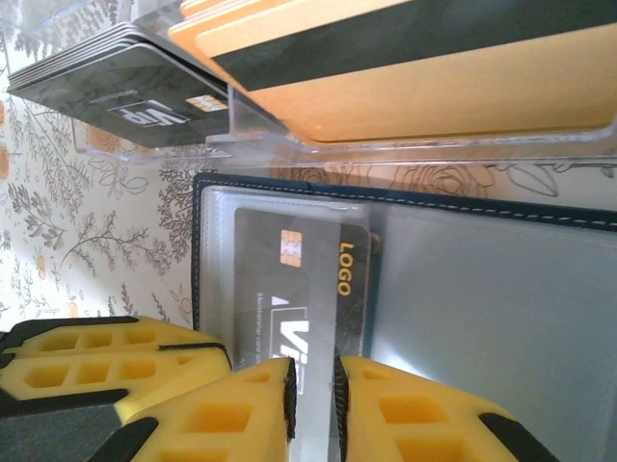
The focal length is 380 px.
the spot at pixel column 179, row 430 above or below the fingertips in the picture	below
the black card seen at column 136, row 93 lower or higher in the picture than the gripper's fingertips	higher
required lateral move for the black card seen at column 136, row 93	left
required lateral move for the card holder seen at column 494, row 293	right
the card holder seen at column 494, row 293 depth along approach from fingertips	1 cm
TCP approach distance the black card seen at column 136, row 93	5 cm
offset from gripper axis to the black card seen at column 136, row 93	5 cm left / 6 cm up
